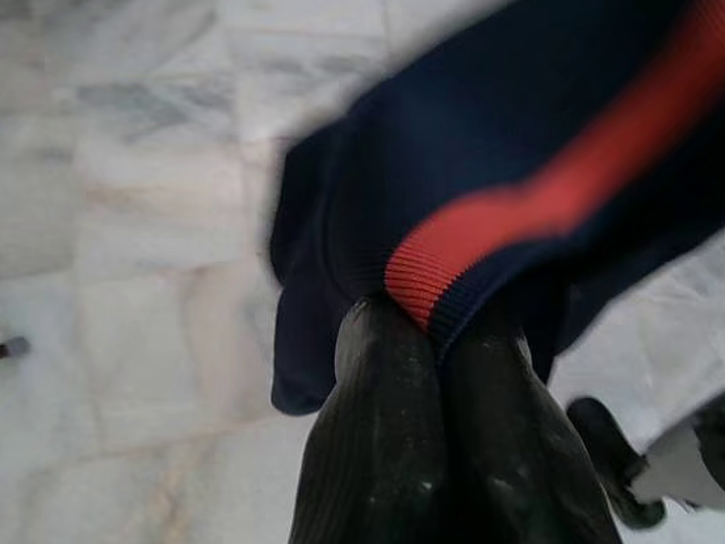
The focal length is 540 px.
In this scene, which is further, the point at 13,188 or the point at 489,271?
the point at 13,188

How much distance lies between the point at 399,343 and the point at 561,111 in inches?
2.50

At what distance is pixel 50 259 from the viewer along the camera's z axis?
2.658 ft

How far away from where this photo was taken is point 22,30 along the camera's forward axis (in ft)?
3.021

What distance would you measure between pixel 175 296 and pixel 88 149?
29.6cm

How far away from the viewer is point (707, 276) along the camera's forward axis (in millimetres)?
803

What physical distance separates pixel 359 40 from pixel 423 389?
0.968m

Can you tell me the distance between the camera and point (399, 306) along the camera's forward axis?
0.075 m

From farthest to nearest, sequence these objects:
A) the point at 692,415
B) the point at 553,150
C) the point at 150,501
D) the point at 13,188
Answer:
the point at 13,188, the point at 150,501, the point at 692,415, the point at 553,150

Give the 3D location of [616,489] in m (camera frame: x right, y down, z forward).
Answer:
(0.332, 0.285, 0.669)

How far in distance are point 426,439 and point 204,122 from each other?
0.901 metres

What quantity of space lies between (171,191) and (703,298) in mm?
844

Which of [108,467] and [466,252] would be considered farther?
[108,467]

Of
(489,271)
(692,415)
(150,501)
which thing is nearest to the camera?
(489,271)

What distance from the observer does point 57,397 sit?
2.401ft

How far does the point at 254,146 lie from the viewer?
86.9 cm

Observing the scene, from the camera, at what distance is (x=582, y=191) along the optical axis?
0.095 meters

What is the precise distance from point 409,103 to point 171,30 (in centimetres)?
96.2

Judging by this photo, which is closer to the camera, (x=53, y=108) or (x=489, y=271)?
(x=489, y=271)

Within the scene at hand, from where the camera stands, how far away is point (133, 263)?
80.4 centimetres

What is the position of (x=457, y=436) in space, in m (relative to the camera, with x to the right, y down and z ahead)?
(0.011, 0.019, 0.060)

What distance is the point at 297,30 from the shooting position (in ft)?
3.066

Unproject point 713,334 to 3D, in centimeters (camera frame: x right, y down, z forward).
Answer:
(53.1, 9.4, 77.1)
